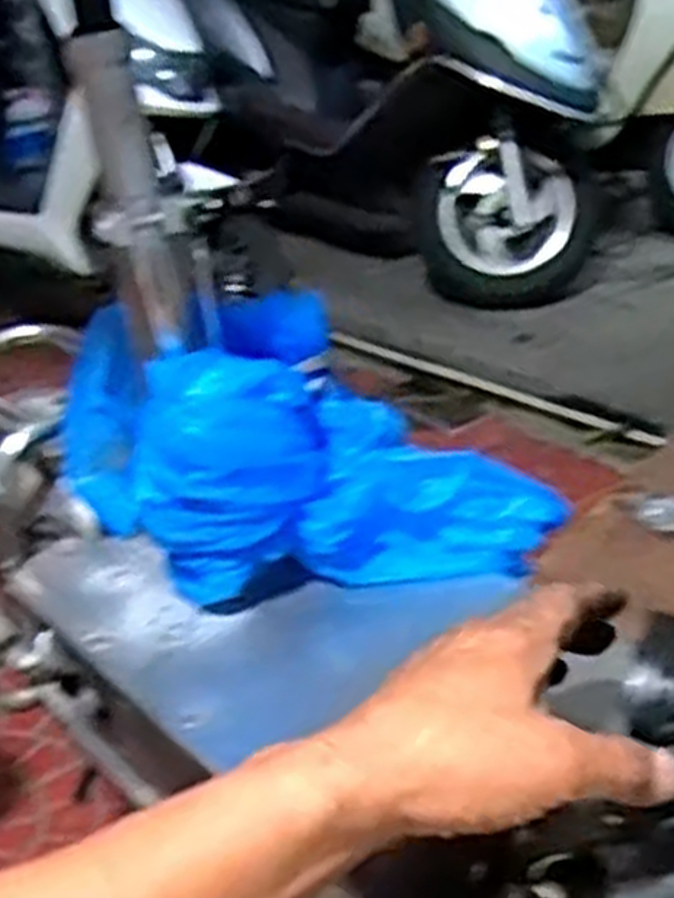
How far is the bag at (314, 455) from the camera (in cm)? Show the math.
Edge pixels: (102, 309), (438, 582)
Real size ~ 25.6 cm
Apparent size = sqrt((438 - 102)**2 + (582 - 309)**2) = 433 px
Focal length ~ 1140 px
Depth = focal length * real size / apparent size = 1140 * 25.6 / 433 = 67.4 cm
